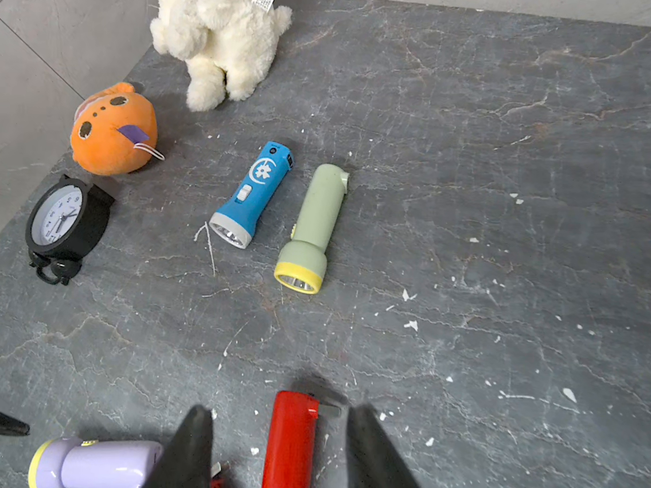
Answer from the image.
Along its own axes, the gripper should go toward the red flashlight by 0.1 centimetres to the right and 20.3 centimetres down.
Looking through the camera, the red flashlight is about 29.1 centimetres away.
